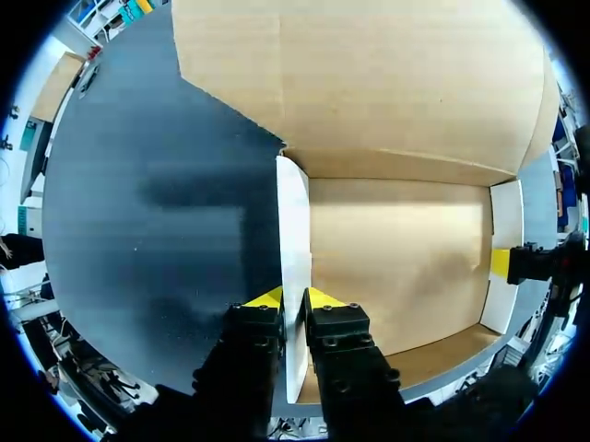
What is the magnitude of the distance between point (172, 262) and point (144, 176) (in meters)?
0.074

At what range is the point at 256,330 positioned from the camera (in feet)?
0.230

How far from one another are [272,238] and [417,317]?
0.133m

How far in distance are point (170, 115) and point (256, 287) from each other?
151 mm

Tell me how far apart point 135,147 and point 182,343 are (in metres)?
0.173

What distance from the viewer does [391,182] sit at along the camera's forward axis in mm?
129

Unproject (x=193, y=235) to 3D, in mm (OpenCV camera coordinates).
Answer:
(-69, 13, 116)

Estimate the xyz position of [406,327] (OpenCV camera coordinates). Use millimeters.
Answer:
(90, 91, 122)

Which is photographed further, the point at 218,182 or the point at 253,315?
the point at 218,182

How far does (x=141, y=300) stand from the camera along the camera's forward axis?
4.53 inches

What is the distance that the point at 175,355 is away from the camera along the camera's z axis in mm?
113

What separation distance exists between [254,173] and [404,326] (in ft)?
0.533

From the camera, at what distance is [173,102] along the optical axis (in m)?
0.121

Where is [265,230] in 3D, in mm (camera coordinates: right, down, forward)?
(-19, 9, 115)

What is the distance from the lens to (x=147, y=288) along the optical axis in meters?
0.115

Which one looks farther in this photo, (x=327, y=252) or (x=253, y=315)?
(x=327, y=252)

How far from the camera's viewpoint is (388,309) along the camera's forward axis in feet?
0.405

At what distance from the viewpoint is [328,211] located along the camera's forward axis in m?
0.130

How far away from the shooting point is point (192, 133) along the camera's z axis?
4.68 inches

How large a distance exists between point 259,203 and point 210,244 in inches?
1.64
